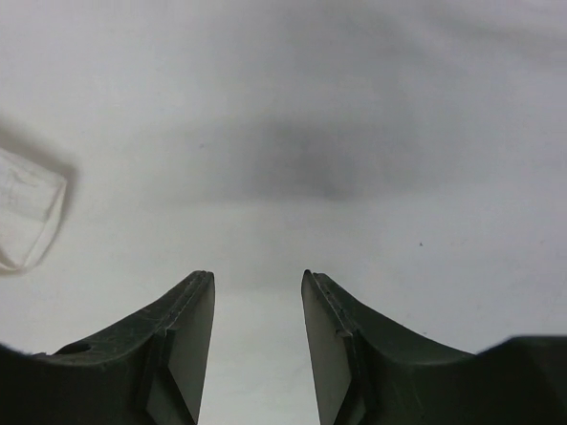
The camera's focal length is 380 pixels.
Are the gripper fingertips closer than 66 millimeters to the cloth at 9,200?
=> no
